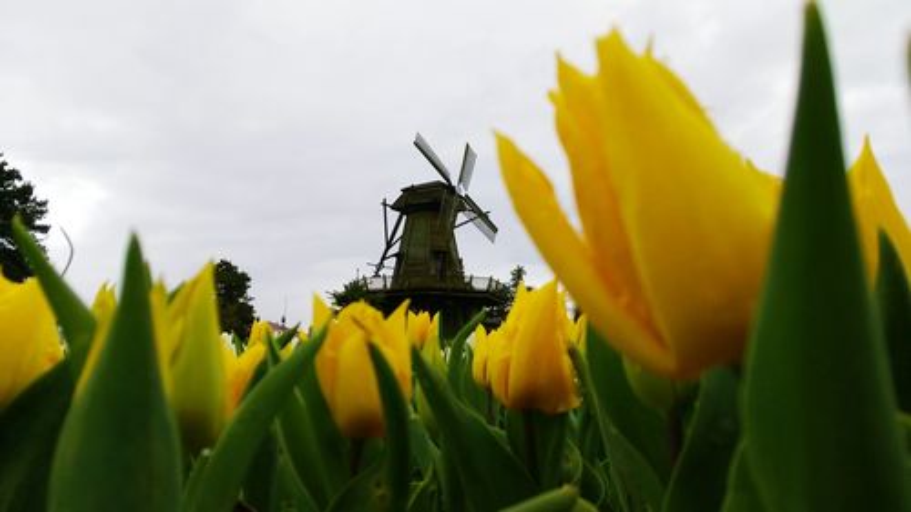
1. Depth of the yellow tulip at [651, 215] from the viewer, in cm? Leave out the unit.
26.0
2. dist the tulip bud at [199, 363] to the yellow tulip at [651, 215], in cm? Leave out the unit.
14.6
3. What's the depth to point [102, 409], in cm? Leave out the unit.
27.9
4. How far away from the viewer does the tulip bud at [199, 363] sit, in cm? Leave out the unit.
34.4
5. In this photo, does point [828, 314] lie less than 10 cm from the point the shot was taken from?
No.
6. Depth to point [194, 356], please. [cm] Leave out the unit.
34.3
